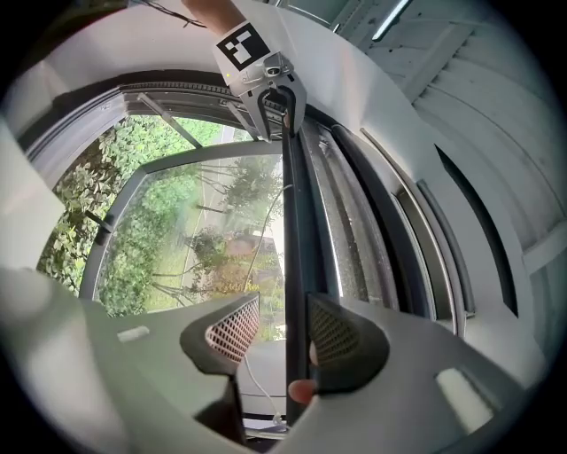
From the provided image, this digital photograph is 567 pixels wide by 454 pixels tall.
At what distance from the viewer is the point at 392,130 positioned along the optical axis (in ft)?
1.19

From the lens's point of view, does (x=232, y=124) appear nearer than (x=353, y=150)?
No

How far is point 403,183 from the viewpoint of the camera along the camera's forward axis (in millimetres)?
247

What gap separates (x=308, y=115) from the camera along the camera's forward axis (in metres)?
0.34

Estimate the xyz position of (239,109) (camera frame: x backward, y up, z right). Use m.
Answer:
(-0.313, 0.352, -0.128)

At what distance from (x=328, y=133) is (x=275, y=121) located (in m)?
0.17

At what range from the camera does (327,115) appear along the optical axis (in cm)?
35.5

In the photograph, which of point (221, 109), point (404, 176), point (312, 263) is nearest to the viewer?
point (312, 263)

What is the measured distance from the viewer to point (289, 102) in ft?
0.61

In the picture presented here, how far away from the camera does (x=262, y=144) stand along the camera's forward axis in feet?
1.36

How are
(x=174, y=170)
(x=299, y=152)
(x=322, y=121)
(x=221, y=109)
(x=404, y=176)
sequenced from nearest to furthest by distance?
(x=299, y=152)
(x=404, y=176)
(x=221, y=109)
(x=322, y=121)
(x=174, y=170)

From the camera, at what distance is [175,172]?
1.369 ft

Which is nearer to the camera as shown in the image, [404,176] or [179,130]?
[404,176]

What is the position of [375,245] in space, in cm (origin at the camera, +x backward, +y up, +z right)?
(-17.2, -2.5, 13.4)

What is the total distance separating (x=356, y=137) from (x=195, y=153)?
0.60m

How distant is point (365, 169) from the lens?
9.95 inches

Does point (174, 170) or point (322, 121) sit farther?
point (174, 170)

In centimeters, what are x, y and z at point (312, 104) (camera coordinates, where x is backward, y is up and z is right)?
(-32.7, 38.7, 9.2)

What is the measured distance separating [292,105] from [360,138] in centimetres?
38.3

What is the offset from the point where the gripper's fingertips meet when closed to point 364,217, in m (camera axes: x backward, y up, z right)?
(-0.088, 0.069, 0.137)

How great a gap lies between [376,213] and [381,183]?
0.07m

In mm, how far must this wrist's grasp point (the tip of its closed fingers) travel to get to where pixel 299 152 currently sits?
180

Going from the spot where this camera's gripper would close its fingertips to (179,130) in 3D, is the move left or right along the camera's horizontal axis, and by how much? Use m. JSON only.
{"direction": "left", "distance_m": 0.353}

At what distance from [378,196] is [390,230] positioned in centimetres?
7.0

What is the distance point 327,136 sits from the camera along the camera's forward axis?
33.8 cm

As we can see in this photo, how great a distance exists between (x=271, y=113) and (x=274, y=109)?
0.02m
